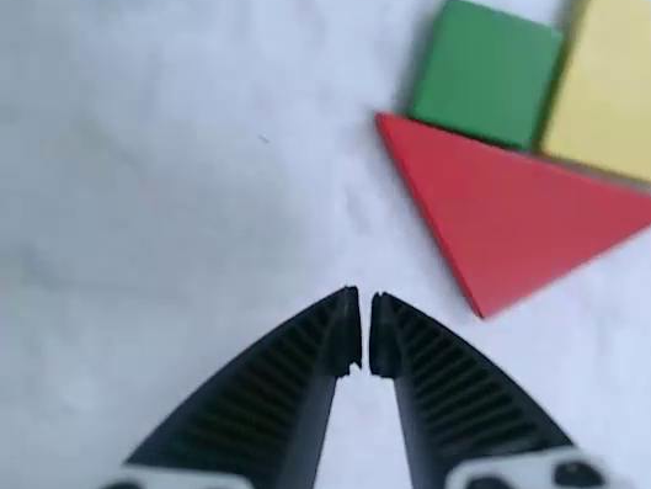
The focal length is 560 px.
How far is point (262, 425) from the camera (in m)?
0.089
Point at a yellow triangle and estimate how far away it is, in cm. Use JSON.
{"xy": [634, 104], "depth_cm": 16.3}
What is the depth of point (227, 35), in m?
0.159
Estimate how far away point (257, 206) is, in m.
0.158
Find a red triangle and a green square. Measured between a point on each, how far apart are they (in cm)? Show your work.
Red triangle: at (517, 214), depth ≈ 15.9 cm
Green square: at (489, 72), depth ≈ 16.2 cm
Offset across the image ≈ 4.2 cm
Depth offset = 16.2 - 15.9 = 0.3 cm
Straight-line distance = √(offset across the image² + depth offset²) = √(4.2² + 0.3²) = 4.2 cm
